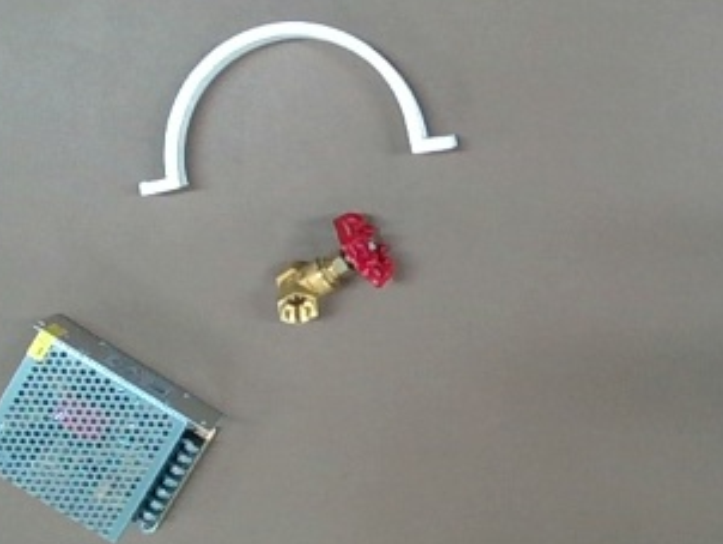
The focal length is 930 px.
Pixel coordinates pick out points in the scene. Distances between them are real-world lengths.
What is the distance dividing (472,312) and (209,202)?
0.609 ft

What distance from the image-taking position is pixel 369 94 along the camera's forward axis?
0.593m

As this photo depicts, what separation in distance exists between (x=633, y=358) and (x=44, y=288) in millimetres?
391

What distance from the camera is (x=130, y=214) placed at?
2.024 ft

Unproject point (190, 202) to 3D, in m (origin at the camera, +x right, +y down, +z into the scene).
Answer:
(-0.110, -0.045, 0.612)

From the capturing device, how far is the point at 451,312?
0.608 meters

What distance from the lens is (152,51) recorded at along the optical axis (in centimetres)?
60.1

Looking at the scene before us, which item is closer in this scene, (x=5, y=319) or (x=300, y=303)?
(x=300, y=303)

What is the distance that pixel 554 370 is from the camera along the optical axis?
60.8 cm

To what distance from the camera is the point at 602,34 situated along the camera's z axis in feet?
1.885

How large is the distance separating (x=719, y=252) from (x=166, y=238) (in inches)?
14.20

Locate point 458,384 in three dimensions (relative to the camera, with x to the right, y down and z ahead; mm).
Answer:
(65, 74, 614)

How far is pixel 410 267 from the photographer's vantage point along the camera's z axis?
0.606 meters

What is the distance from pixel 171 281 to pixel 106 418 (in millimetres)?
95

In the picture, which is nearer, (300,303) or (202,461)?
(300,303)

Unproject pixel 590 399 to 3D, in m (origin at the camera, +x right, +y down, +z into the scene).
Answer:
(0.152, 0.084, 0.608)

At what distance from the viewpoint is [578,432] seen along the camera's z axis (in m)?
0.612

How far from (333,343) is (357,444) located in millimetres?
70

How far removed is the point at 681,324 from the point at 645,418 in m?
0.067

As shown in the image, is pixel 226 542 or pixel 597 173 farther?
pixel 226 542

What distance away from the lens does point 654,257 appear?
591mm
